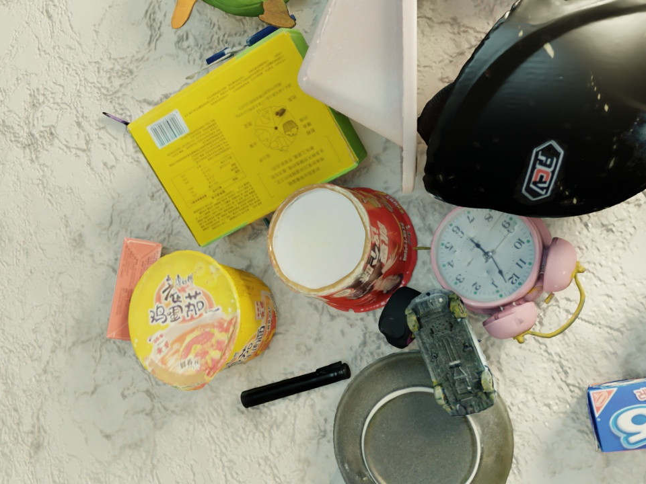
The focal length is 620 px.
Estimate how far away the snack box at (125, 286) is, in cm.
73.7
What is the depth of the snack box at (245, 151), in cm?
67.0
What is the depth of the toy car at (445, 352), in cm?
57.0
